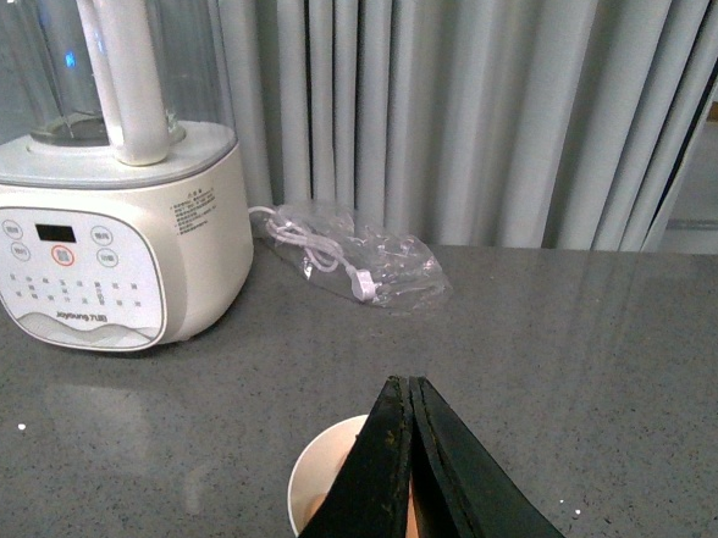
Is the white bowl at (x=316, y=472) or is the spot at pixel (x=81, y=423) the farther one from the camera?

the spot at pixel (x=81, y=423)

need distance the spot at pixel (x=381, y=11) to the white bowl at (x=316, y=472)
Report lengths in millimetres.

approx. 453 mm

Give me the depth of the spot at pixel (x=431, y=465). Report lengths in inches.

approx. 2.8 in

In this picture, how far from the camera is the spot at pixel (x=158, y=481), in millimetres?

approx. 329 mm

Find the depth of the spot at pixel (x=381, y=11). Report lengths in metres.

approx. 0.512 m

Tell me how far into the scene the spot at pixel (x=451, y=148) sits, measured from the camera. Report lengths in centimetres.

approx. 61.9 cm

